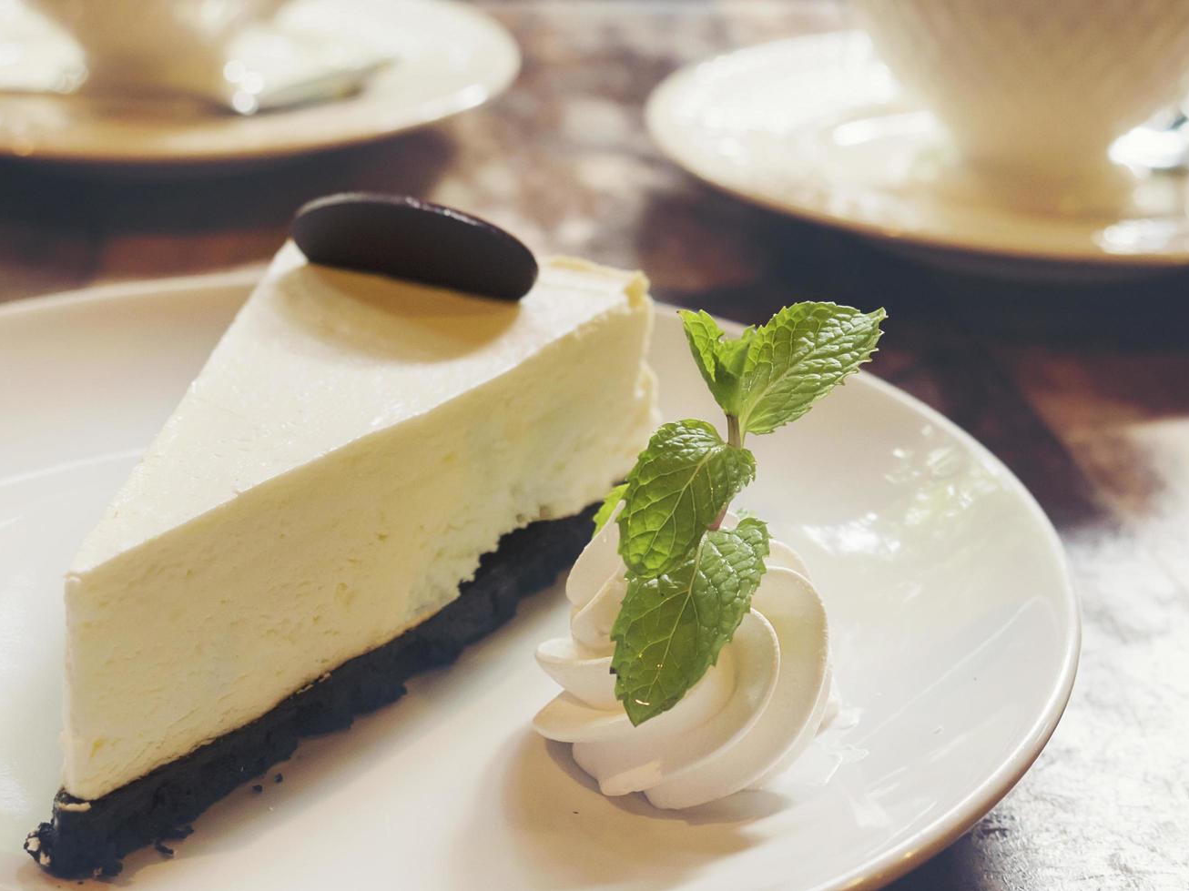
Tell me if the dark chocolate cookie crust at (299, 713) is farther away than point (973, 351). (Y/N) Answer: N
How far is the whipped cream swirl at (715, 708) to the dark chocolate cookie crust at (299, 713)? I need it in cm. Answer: Around 5.4cm
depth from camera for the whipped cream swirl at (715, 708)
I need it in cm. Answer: Around 21.6cm
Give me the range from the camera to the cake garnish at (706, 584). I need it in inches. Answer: Around 8.2in
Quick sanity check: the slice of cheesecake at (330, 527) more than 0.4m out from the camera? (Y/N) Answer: N
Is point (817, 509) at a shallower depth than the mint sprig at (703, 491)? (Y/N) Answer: N
